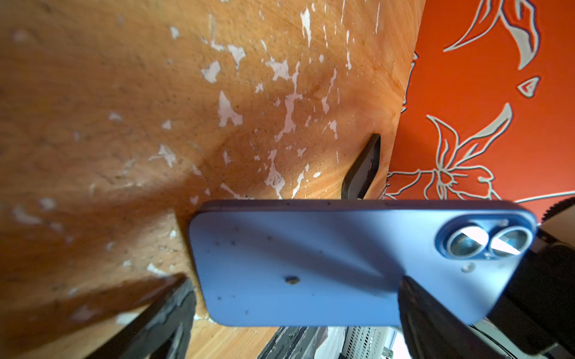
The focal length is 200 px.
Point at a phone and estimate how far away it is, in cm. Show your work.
Position in the image: (300, 262)
Edges: (195, 263), (518, 263)
Size in pixels = 518 - 195 = 323 px
Physical size ~ 14.7 cm
Depth = focal length * physical size / size in pixels = 200 * 14.7 / 323 = 9.1 cm
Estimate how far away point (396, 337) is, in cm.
58.1
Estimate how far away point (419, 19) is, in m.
0.464
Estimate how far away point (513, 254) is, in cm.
8.8
